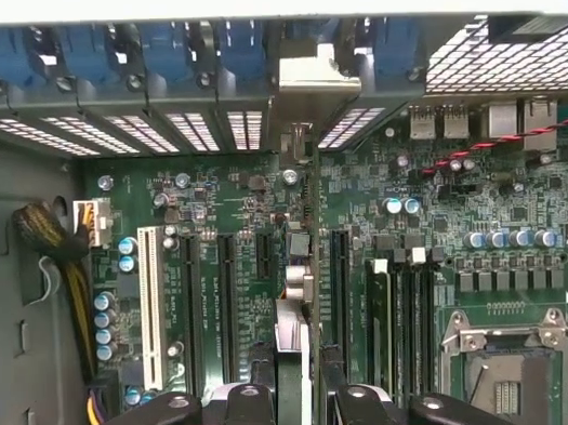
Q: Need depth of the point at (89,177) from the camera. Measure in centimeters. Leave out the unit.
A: 22.8
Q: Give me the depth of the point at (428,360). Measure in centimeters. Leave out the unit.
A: 23.5
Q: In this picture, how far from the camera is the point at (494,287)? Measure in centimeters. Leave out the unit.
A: 23.8
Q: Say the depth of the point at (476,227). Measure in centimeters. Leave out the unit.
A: 24.1
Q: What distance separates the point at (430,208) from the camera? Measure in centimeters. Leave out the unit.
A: 23.9
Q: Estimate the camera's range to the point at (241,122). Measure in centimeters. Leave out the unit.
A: 15.6
